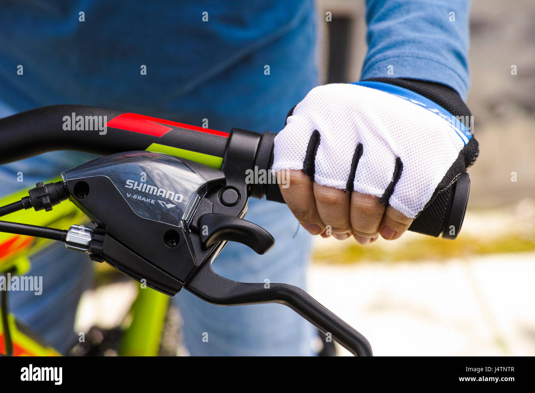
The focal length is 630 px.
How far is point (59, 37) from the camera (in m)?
0.482
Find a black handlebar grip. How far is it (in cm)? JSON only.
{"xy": [427, 218], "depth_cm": 35.8}
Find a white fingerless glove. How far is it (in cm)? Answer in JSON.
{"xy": [376, 142], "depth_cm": 34.2}
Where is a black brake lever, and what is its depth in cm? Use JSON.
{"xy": [275, 295], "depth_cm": 33.2}
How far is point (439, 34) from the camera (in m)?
0.394
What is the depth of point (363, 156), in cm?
34.4
